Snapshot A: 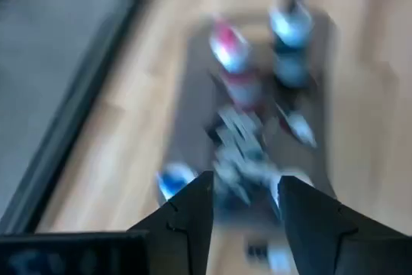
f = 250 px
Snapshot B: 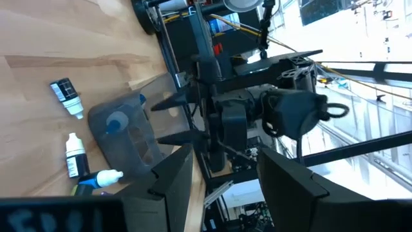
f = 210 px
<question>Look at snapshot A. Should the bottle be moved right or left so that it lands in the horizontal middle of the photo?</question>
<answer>Left.</answer>
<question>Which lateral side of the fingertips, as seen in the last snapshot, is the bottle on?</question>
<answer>Left.</answer>
